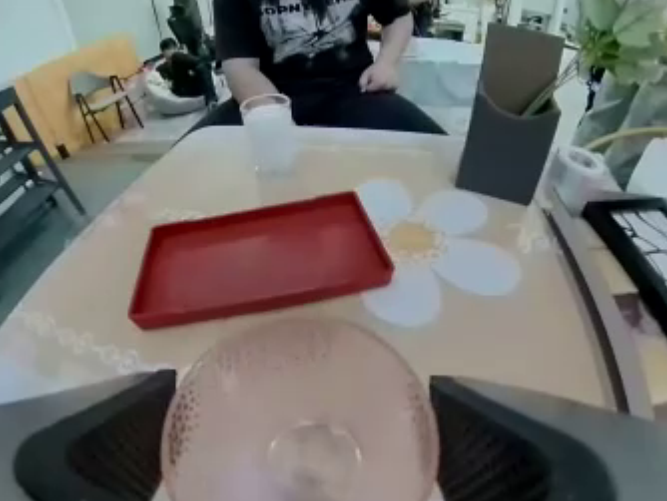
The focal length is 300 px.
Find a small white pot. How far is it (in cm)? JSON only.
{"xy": [266, 130], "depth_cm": 31.7}
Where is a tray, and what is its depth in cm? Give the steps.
Location: (260, 262)
Edges: (136, 281), (378, 238)
Span in the image = sqrt((378 - 136)^2 + (281 - 238)^2) = 246 px
True span ≈ 20.7 cm
Depth = focal length * true span / span in the image = 300 * 20.7 / 246 = 25.2 cm
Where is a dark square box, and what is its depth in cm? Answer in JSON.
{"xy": [514, 142], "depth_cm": 25.3}
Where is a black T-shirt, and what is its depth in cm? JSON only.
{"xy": [308, 6], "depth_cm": 64.0}
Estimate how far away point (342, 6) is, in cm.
65.5
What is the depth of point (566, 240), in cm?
22.6
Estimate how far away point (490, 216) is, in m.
0.268
